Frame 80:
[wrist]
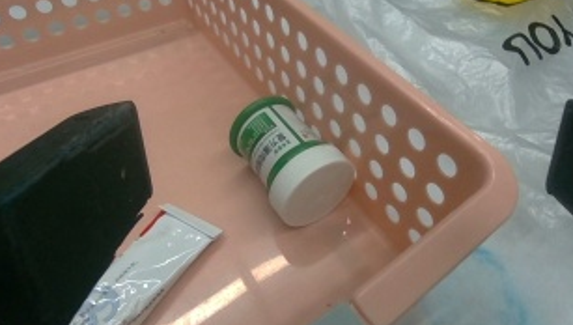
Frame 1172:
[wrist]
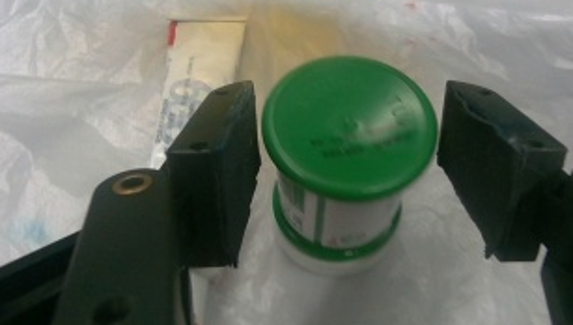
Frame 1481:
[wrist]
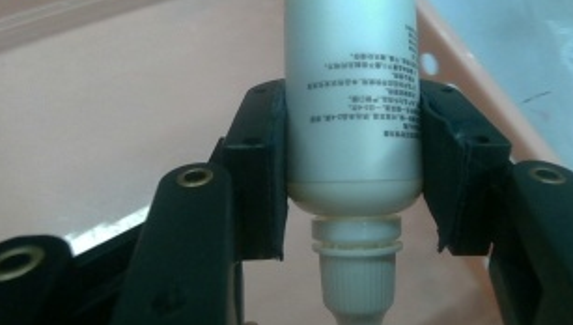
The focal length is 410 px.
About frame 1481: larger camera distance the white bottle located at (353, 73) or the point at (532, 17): The point at (532, 17).
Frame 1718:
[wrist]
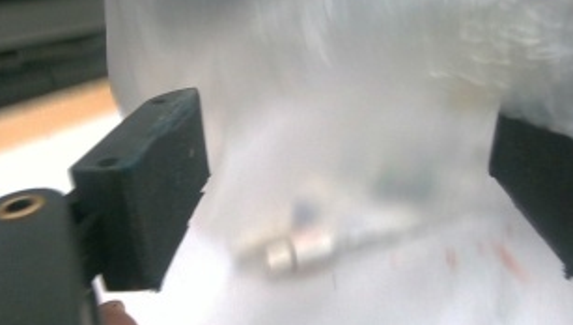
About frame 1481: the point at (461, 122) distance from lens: 0.08 m.
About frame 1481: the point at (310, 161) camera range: 0.09 m.
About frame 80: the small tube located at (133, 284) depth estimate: 0.18 m.
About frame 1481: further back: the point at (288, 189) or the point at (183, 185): The point at (288, 189).
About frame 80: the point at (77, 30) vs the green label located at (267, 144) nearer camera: The green label located at (267, 144).
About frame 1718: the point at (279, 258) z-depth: 0.29 m.
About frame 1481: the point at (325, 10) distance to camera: 0.09 m.
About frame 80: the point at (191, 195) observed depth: 0.22 m.
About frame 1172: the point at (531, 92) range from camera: 0.15 m.
